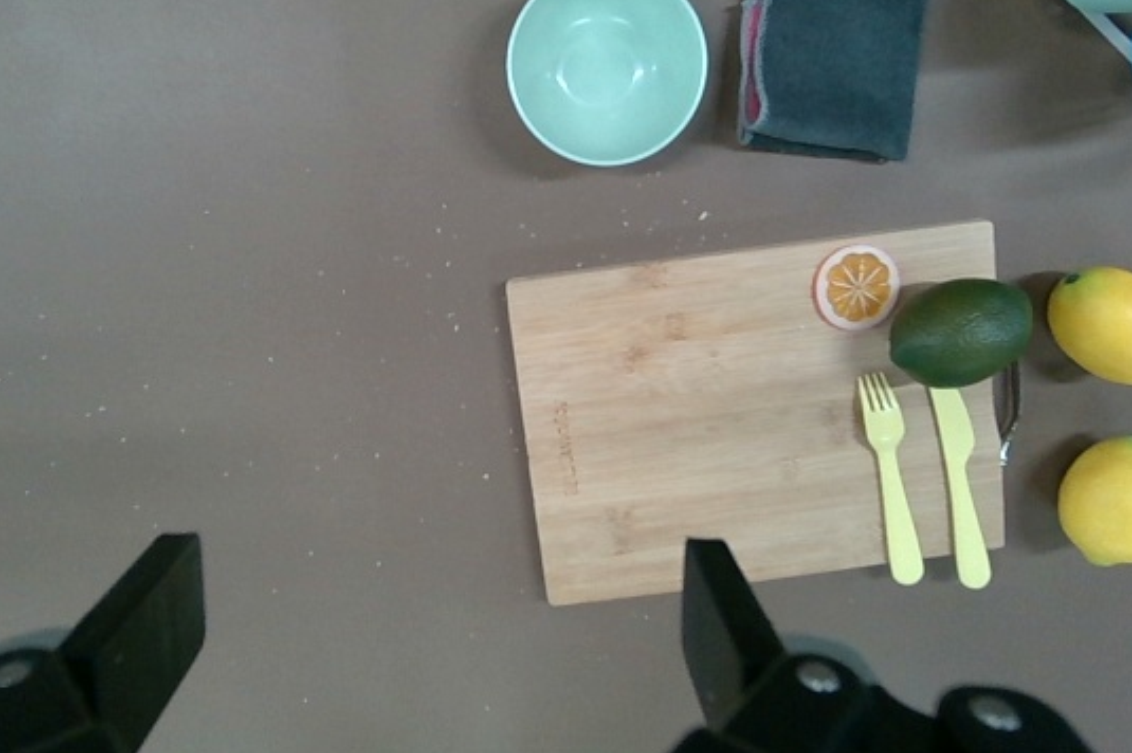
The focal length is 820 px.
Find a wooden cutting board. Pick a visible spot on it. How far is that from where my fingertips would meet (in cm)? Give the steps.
Where the fingertips would meet: at (450, 557), depth ≈ 16.4 cm
Wooden cutting board: at (690, 383), depth ≈ 55.8 cm
Forward = object depth - fingertip depth = 55.8 - 16.4 = 39.4 cm
Right of the fingertips ≈ 13.8 cm
Down from the fingertips ≈ 2.5 cm
Distance = √(forward² + right² + down²) = √(39.4² + 13.8² + 2.5²) = 41.8 cm
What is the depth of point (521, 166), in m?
0.552
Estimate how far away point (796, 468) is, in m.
0.568
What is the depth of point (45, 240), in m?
0.560
